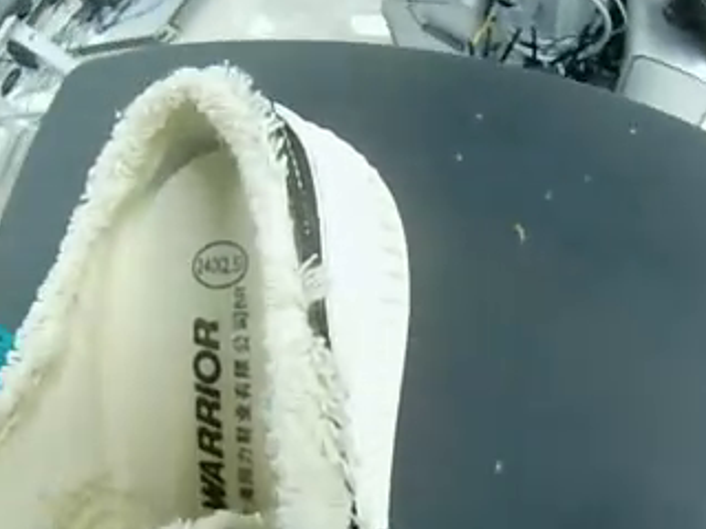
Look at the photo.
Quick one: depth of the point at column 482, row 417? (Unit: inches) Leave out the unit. 11.4
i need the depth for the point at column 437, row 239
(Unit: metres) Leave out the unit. 0.331
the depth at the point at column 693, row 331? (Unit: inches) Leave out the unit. 10.4
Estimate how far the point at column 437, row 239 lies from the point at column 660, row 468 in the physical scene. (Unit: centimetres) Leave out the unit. 22.8
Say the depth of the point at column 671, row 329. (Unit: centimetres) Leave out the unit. 27.0
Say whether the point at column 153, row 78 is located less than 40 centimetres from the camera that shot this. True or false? False.
